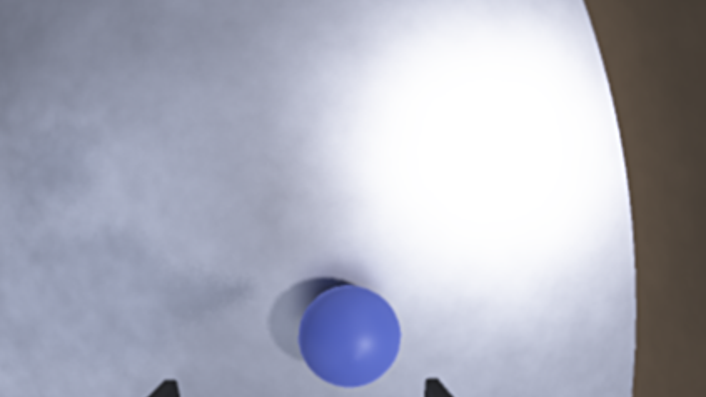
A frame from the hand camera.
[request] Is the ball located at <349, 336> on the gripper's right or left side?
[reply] right
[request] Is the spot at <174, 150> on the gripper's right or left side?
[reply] left
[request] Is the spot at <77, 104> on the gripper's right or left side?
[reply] left
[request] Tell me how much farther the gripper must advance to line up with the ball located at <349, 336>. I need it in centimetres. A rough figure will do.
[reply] approx. 8 centimetres
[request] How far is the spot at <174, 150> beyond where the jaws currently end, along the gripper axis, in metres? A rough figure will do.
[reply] approx. 0.13 metres
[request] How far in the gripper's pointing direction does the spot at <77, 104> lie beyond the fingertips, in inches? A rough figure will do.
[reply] approx. 5 inches
